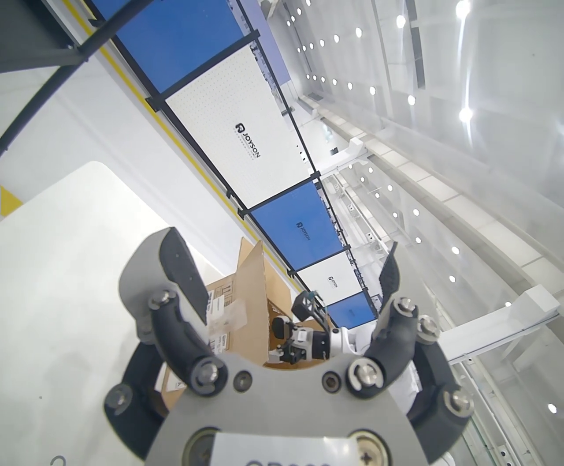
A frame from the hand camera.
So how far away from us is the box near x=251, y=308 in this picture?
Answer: roughly 0.34 m
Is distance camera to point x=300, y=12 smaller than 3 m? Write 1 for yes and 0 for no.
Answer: 0
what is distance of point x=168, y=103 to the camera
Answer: roughly 2.04 m
